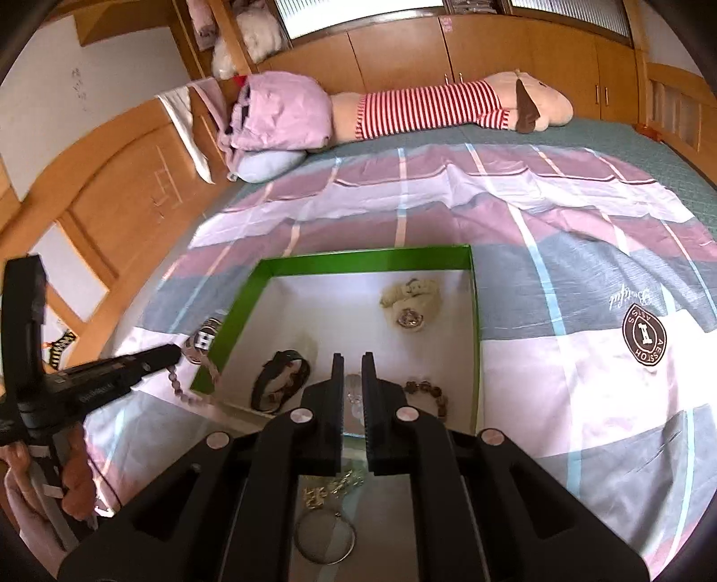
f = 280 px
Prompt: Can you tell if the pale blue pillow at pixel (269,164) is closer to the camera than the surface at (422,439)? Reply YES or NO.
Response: NO.

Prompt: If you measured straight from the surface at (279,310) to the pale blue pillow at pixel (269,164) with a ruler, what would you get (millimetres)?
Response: Estimated: 624 mm.

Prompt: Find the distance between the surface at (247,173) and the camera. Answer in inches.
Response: It's about 33.0 in away.

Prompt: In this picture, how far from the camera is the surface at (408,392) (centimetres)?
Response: Maybe 25.9 cm.

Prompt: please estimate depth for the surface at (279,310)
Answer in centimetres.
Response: Its depth is about 39.6 cm.

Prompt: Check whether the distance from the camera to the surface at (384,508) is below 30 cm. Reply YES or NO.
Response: YES.

